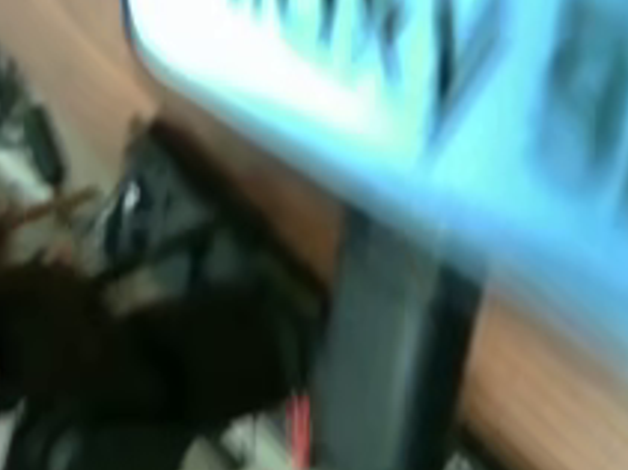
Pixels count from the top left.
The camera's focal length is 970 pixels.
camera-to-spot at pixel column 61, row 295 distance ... 0.37 m
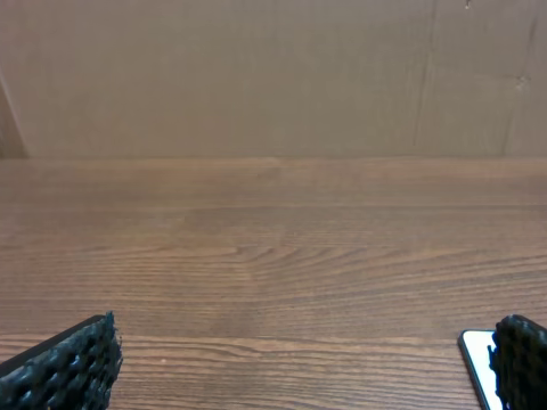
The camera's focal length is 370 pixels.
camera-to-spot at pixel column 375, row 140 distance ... 0.59 m
